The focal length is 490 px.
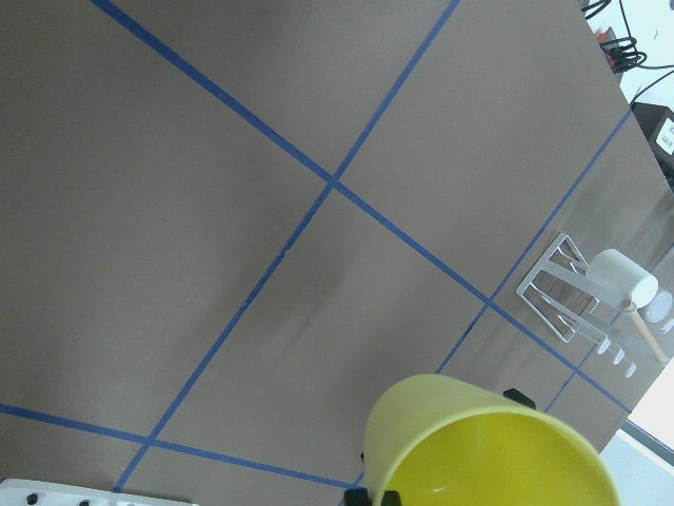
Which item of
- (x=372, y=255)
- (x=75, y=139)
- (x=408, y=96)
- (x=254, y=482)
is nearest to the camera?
(x=75, y=139)

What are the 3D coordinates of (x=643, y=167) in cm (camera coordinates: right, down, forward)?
(56.4, -16.4, 89.9)

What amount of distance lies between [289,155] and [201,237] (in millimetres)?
134

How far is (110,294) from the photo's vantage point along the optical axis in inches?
20.32

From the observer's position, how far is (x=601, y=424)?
1248 millimetres

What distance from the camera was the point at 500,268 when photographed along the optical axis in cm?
81.1

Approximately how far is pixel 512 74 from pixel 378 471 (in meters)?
0.58

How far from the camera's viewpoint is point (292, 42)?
1.665 feet

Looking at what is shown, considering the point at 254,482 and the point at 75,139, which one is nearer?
the point at 75,139

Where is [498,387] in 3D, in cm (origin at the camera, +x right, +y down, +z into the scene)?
(31.1, 25.4, 94.7)

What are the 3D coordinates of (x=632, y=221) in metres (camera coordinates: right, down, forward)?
(0.573, -0.066, 0.950)

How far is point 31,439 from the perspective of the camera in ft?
1.75

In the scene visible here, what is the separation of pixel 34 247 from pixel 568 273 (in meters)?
0.75

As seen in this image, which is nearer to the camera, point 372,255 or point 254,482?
point 372,255

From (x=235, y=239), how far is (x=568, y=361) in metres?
0.81

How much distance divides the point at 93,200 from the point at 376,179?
326mm

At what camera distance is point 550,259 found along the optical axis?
0.87 m

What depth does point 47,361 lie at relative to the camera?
0.51 m

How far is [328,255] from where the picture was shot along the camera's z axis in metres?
0.63

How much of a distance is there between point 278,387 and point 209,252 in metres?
0.23

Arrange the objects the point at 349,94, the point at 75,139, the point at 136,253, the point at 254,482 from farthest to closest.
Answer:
the point at 254,482
the point at 349,94
the point at 136,253
the point at 75,139

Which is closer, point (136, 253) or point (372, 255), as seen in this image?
point (136, 253)

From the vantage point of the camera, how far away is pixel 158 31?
0.45 metres
